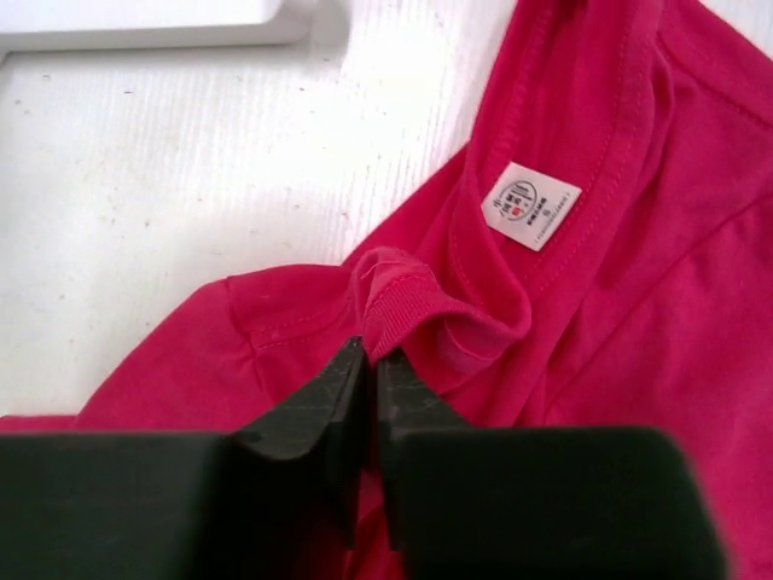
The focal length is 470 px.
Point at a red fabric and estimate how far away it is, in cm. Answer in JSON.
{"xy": [637, 320], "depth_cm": 16.8}
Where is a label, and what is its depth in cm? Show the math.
Position in the image: (529, 202)
Edge pixels: (507, 236), (545, 175)
Size in pixels = √((545 − 507)² + (236 − 175)²) = 72 px
Real size ≈ 2.5 cm
Depth = focal length × real size ÷ size in pixels = 470 × 2.5 ÷ 72 = 16.3 cm
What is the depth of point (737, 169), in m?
0.159
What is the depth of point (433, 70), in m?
0.187
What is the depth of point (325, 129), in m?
0.196
